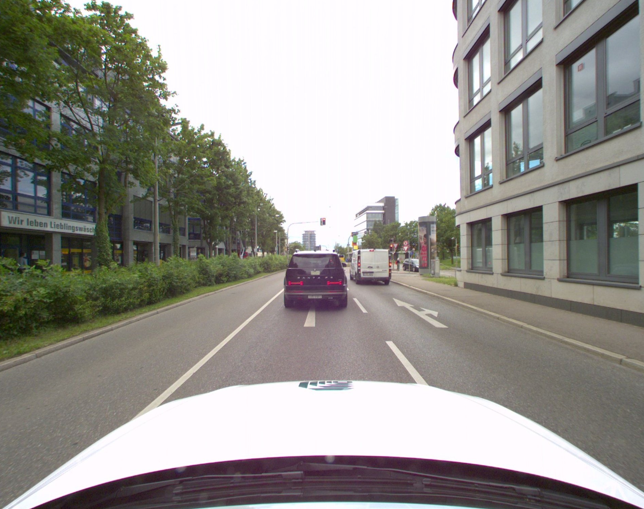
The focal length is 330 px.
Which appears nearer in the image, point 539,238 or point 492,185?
point 539,238

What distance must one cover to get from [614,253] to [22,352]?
38.1 ft

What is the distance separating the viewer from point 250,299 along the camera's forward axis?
1219 centimetres

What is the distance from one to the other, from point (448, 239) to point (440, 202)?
2165 cm

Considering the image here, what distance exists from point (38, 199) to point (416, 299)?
20.5 m

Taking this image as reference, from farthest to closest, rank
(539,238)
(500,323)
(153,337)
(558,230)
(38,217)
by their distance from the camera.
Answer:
(38,217) → (539,238) → (558,230) → (500,323) → (153,337)

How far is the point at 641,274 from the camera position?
634cm

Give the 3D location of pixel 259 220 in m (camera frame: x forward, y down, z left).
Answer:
(55.62, -5.61, 10.62)

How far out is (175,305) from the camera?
1072cm

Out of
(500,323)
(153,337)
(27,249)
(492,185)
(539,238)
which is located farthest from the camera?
(27,249)

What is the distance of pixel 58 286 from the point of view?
6.85 metres

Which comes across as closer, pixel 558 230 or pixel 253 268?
pixel 558 230

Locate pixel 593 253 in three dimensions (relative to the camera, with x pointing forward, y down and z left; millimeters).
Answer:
(7767, -6, -6403)

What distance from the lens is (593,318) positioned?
7.05 m

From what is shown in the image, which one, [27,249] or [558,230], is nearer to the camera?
[558,230]

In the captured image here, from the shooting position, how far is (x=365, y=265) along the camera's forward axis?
17.4 meters

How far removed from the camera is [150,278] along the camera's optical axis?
10477 mm

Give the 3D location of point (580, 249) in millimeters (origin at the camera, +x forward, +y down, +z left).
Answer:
(8147, -127, -6407)

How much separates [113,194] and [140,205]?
37.8ft

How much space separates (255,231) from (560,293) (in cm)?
4951

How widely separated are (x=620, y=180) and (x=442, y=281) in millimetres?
10912

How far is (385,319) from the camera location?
7804 mm

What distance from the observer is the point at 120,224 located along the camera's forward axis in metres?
26.2
